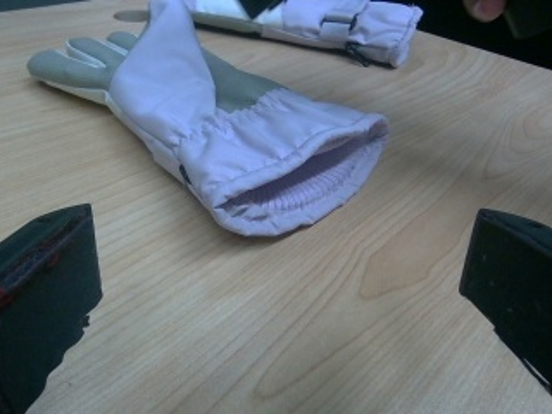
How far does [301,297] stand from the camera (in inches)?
5.97

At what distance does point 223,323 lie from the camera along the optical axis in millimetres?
138

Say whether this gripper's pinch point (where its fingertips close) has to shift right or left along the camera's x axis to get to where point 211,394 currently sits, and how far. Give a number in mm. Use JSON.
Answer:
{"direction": "left", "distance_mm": 21}

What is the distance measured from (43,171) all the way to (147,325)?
11.5 cm

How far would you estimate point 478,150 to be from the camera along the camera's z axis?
0.256 meters

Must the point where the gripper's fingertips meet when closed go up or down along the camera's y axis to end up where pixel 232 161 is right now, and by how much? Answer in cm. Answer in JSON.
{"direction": "up", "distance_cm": 2.8}

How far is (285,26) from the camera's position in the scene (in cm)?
36.1

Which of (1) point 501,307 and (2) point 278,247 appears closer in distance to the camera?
(1) point 501,307

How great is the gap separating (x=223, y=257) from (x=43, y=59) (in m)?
0.207

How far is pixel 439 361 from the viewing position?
0.138 meters

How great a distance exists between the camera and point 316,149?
172 mm

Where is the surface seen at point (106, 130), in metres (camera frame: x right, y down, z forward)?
(-0.107, -0.048, 0.227)

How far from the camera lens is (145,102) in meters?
0.194

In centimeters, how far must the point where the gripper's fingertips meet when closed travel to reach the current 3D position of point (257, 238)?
6.1

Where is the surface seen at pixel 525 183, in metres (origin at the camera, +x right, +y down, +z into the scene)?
(0.146, -0.014, 0.232)

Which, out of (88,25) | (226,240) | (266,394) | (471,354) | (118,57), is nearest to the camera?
(266,394)

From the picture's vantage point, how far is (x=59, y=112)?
238 mm

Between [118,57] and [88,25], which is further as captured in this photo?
[88,25]

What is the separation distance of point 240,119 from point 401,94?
6.96 inches

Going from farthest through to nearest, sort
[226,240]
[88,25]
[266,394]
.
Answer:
[88,25] → [226,240] → [266,394]

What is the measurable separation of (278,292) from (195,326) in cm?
3.6

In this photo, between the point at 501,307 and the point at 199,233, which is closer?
the point at 501,307

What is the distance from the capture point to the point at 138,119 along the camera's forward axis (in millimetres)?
192

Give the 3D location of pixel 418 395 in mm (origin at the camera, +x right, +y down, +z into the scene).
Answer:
(47, 63, 128)

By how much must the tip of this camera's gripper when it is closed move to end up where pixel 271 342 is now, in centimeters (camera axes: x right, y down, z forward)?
(-0.2, 4.1, 2.1)

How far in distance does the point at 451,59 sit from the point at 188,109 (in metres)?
0.308

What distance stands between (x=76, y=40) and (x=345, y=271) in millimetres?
275
